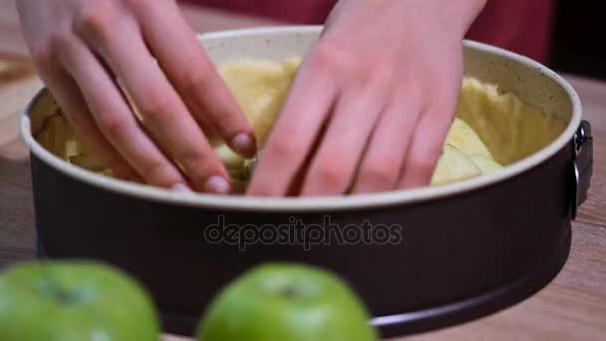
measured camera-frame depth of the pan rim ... 20.2 in
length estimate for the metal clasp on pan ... 1.9 in
